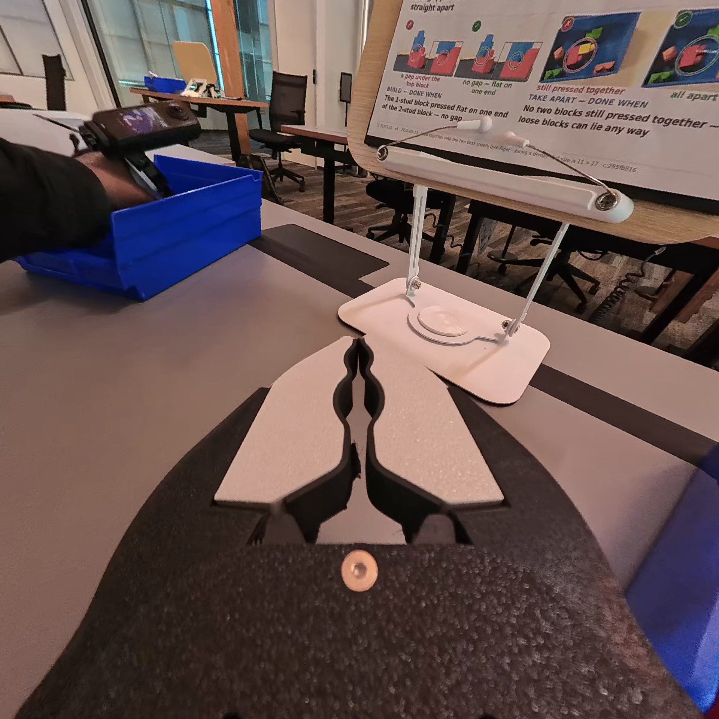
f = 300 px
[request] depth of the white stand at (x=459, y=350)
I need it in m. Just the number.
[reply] 0.334
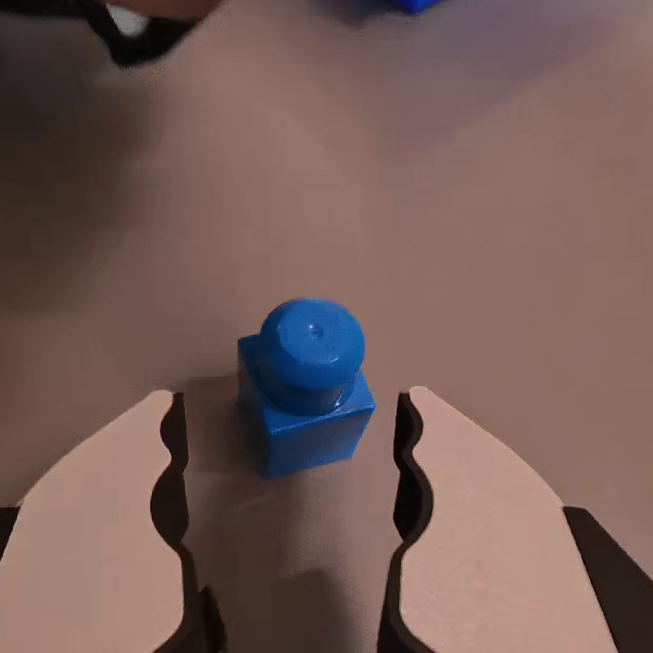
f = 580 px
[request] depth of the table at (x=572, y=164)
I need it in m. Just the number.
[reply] 0.279
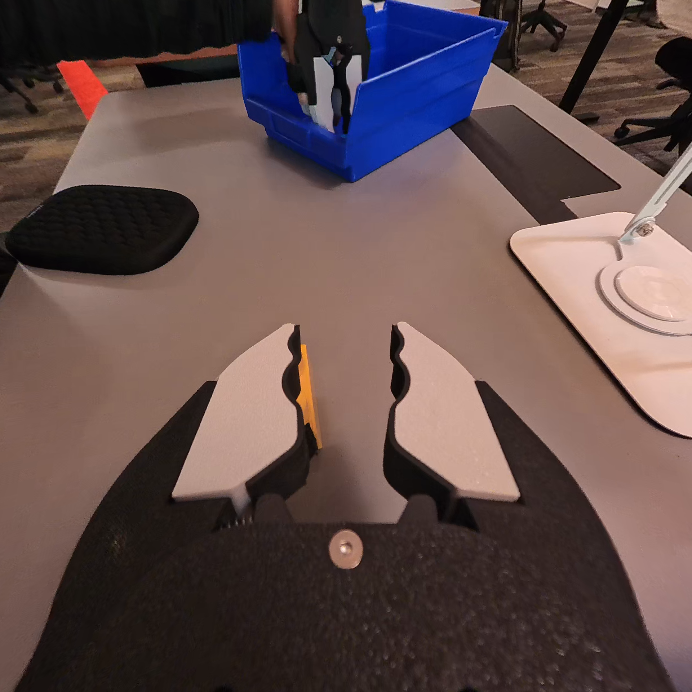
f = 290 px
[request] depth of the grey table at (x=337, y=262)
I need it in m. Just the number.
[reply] 0.298
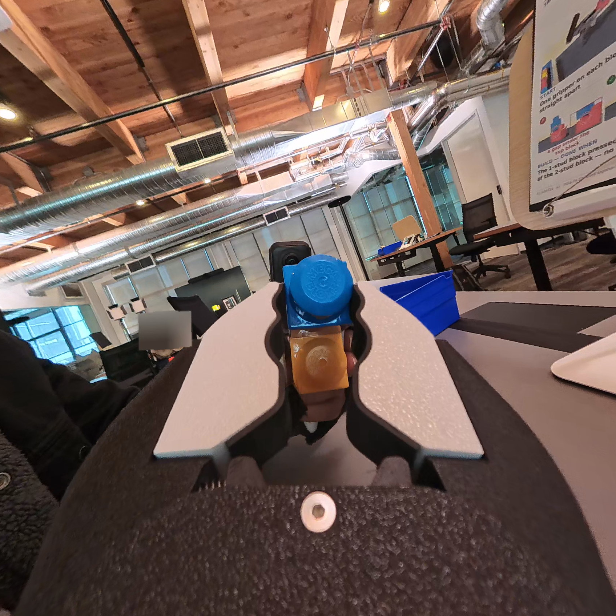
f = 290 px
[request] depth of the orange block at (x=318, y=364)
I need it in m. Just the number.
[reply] 0.145
